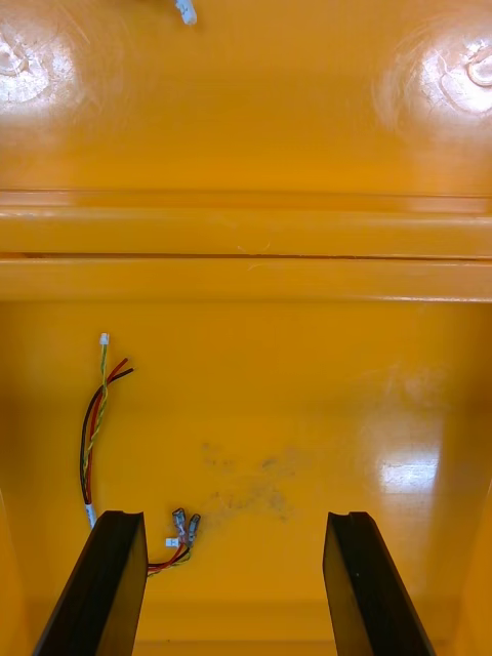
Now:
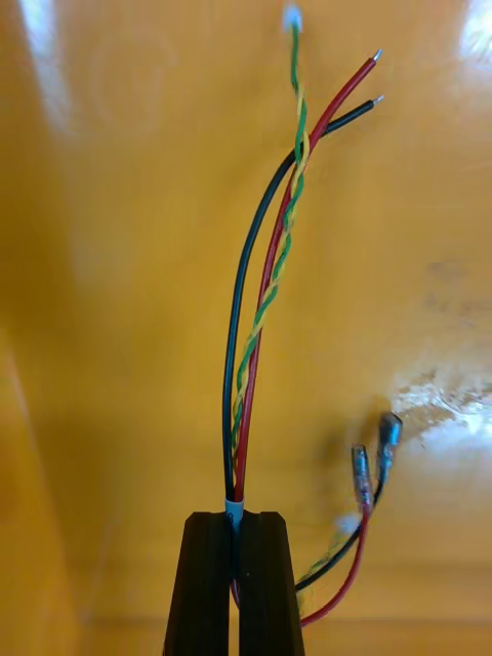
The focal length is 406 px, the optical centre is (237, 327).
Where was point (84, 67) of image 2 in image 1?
[36, 371]
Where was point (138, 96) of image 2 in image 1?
[59, 381]
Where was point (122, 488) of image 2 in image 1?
[57, 557]
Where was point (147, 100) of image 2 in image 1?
[63, 383]
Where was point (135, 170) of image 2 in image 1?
[59, 408]
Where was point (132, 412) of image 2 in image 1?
[62, 515]
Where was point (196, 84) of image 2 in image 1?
[84, 377]
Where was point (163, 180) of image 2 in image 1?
[72, 412]
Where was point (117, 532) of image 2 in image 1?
[55, 585]
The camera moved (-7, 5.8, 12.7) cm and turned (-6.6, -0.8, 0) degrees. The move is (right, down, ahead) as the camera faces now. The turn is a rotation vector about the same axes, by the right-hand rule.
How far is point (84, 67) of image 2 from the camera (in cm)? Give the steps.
Match in image 1: (36, 371)
Lens distortion: small
Without the rotation = (36, 371) rotated by (6.6, 0.8, 0) degrees = (44, 324)
Shift in y = 324 - 67 = 257 px
Pixels from centre = 324 - 327 = -3 px
Depth = (focal length · move down - pixels from centre · move ahead) / shift = (406 · 5.8 - (-3) · 12.7) / 257 = (2354.8 - (-38.1)) / 257 = 2392.9 / 257 = 9.3 cm
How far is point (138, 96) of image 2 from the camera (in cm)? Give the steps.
Match in image 1: (59, 381)
Lens distortion: small
Without the rotation = (59, 381) rotated by (6.6, 0.8, 0) degrees = (67, 334)
Shift in y = 334 - 96 = 238 px
Pixels from centre = 334 - 327 = 7 px
Depth = (focal length · move down - pixels from centre · move ahead) / shift = (406 · 5.8 - 7 · 12.7) / 238 = (2354.8 - 88.9) / 238 = 2265.9 / 238 = 9.5 cm
